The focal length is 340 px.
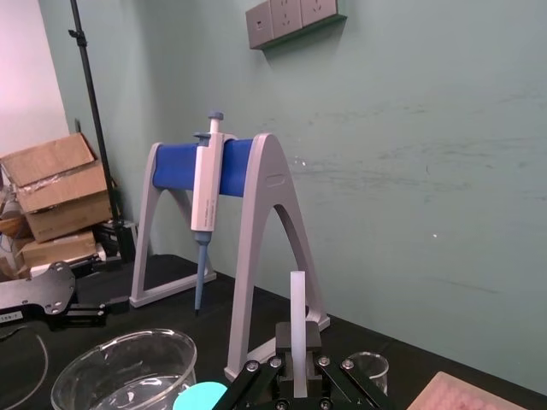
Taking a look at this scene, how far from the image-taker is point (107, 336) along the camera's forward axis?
1.616ft

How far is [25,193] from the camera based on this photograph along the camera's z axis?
1.49 m

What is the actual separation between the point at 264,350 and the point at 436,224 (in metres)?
0.41

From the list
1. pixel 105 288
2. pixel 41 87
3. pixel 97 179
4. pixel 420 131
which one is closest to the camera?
pixel 420 131

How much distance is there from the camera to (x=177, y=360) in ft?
0.90

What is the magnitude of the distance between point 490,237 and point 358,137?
1.013ft

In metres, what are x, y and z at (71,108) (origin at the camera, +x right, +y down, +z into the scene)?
(-1.317, -0.658, 2.137)

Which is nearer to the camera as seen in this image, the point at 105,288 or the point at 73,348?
the point at 73,348

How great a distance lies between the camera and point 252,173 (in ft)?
1.20

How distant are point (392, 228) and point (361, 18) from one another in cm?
41.7

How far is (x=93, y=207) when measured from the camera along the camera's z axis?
5.490 ft

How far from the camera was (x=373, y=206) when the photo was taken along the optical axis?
28.01 inches

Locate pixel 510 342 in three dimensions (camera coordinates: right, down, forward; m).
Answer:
(0.407, 0.229, 0.580)

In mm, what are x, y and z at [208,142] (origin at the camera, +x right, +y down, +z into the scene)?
(-81, -81, 401)

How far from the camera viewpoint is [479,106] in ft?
1.76

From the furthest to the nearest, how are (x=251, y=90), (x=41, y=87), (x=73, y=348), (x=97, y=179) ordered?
(x=41, y=87), (x=97, y=179), (x=251, y=90), (x=73, y=348)

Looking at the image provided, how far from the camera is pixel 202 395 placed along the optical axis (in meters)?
0.20

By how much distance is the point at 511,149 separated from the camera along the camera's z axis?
519 millimetres

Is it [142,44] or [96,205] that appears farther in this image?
[96,205]

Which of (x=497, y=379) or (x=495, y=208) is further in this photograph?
(x=495, y=208)

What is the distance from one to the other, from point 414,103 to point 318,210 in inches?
12.83

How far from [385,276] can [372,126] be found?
12.57 inches

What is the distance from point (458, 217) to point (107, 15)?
1.58 metres
